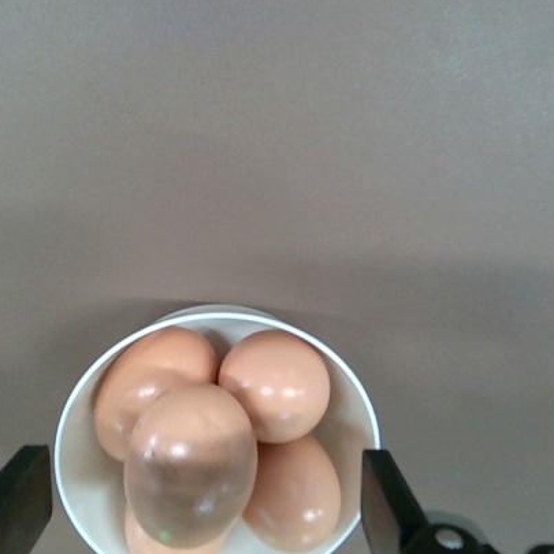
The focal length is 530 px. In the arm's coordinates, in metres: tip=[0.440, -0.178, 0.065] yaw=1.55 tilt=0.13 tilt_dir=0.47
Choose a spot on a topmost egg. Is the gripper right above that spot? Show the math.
Topmost egg: pixel (190, 464)
Going straight down, the gripper lands at: (210, 460)
Error right in the picture ≈ -0.006 m
Error up in the picture ≈ -0.001 m
Picture right, in the arm's axes = (cos(yaw), sin(yaw)) = (cos(1.55), sin(1.55)) = (0.021, 1.000)
Picture up, in the arm's axes = (-sin(yaw), cos(yaw)) = (-1.000, 0.021)
Move = error right * picture right + error up * picture up = -0.006 * (0.021, 1.000) + (-0.001) * (-1.000, 0.021) = (0.001, -0.006) m
Target = tip + move = (0.440, -0.178) + (0.001, -0.006) = (0.441, -0.184) m
Distance to move = sqrt(0.001^2 + (-0.006)^2) = 0.006 m
Lined up (within 0.02 m)? 0.006 < 0.02, so yes
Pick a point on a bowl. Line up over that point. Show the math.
Bowl: pixel (85, 484)
Going straight down, the gripper lands at: (210, 460)
Error right in the picture ≈ -0.049 m
Error up in the picture ≈ -0.034 m
Picture right, in the arm's axes = (cos(yaw), sin(yaw)) = (cos(1.55), sin(1.55)) = (0.021, 1.000)
Picture up, in the arm's axes = (-sin(yaw), cos(yaw)) = (-1.000, 0.021)
Move = error right * picture right + error up * picture up = -0.049 * (0.021, 1.000) + (-0.034) * (-1.000, 0.021) = (0.033, -0.050) m
Target = tip + move = (0.440, -0.178) + (0.033, -0.050) = (0.473, -0.228) m
Distance to move = sqrt(0.033^2 + (-0.050)^2) = 0.060 m
Lined up before moving (within 0.02 m)? 0.060 >= 0.02, so no
